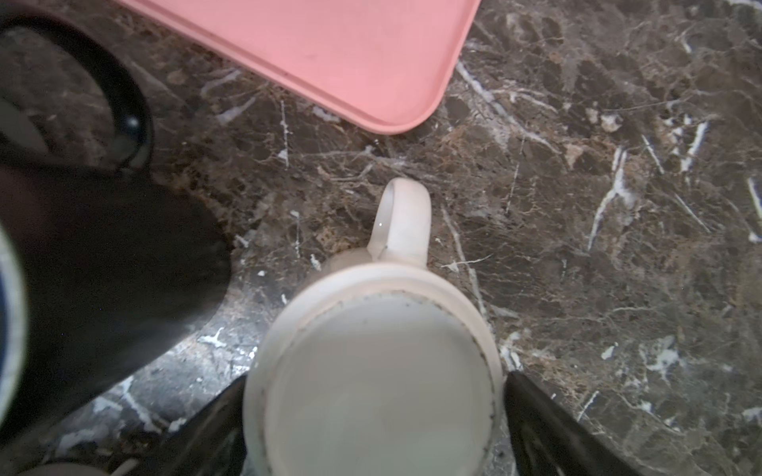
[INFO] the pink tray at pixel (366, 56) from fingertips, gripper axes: left: 0.6 cm, then up: 10.5 cm, then forward: 12.0 cm
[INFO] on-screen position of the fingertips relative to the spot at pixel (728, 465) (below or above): above
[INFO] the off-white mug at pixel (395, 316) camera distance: 7.6 cm
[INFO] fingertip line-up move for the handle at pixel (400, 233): right: 0.8 cm, then up: 4.6 cm
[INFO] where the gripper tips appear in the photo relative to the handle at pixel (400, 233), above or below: below
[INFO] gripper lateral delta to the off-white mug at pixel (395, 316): right: 0.5 cm
